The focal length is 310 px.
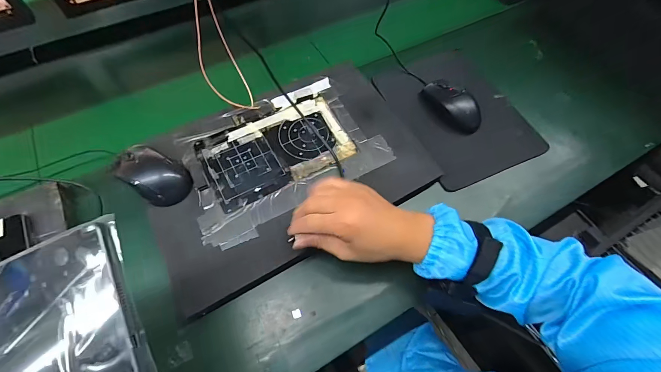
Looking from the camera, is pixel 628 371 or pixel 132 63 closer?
pixel 628 371

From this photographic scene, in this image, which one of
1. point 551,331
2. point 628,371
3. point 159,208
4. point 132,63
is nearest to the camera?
point 628,371

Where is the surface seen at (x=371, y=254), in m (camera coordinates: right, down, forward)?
(0.047, 0.078, 0.356)

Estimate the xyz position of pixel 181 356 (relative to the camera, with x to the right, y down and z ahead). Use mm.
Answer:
(-173, 197, 363)

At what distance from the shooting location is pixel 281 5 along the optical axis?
0.730 m

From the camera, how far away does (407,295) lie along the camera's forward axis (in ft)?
1.312

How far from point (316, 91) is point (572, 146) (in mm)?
450

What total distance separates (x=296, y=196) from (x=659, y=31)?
539mm

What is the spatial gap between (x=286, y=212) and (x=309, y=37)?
0.369 m

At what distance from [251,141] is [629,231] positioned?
2.470 ft

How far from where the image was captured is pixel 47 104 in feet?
2.183

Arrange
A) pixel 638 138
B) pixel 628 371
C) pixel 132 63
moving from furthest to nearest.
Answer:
pixel 132 63 → pixel 638 138 → pixel 628 371

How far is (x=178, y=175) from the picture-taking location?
429 millimetres

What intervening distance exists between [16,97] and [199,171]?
20.22 inches

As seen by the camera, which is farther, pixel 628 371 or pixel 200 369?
pixel 200 369

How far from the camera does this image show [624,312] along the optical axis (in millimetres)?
288

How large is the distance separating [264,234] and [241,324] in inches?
4.38

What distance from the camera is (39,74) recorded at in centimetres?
63.6

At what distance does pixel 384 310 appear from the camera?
0.405 meters

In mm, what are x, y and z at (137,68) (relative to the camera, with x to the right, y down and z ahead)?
(-426, -258, 691)

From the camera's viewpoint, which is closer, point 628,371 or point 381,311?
point 628,371

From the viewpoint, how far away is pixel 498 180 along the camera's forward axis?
572 mm

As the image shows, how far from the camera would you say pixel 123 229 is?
1.375 ft
